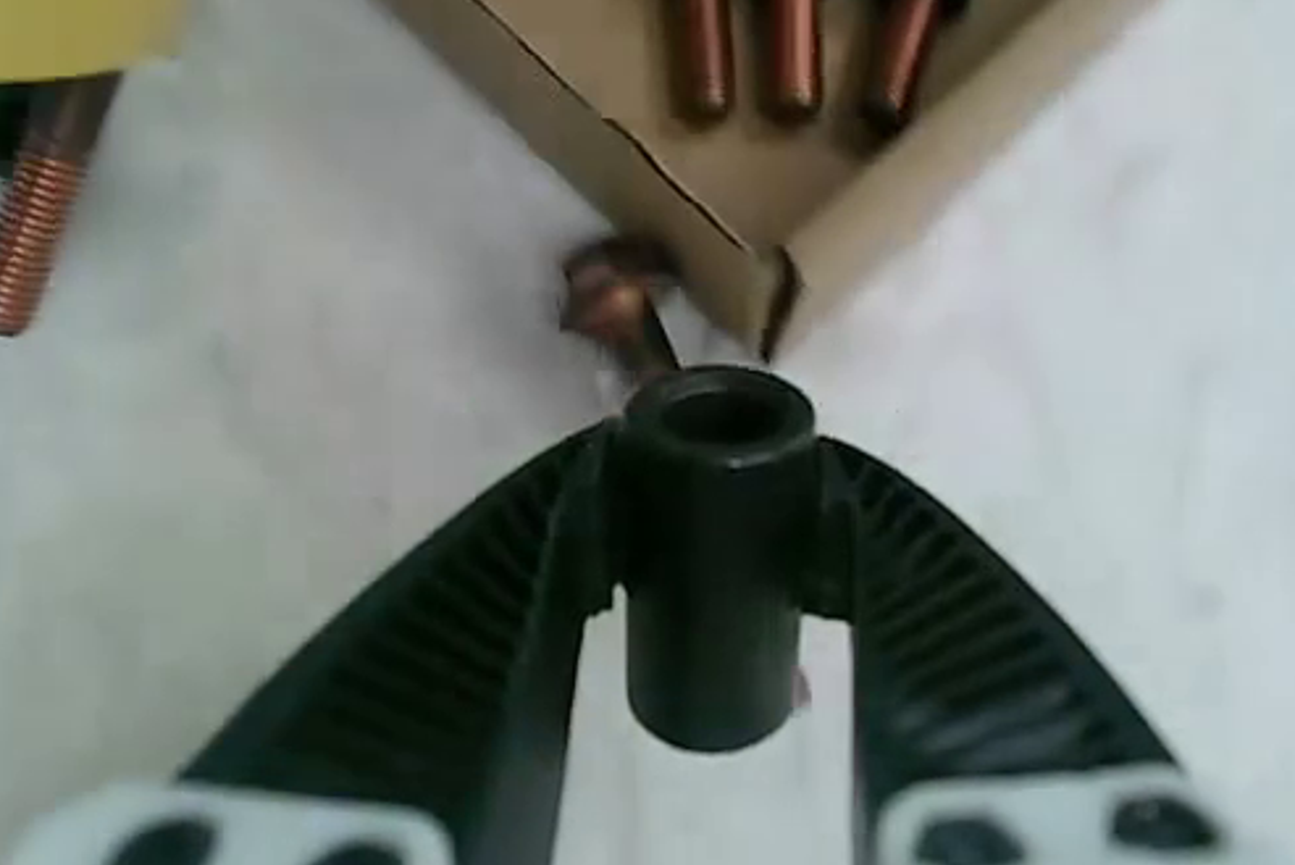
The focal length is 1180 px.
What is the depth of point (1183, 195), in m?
0.219
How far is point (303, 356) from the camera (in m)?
0.193
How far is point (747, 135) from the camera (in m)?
0.214
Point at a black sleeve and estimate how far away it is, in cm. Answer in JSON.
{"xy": [715, 566], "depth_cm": 11.7}
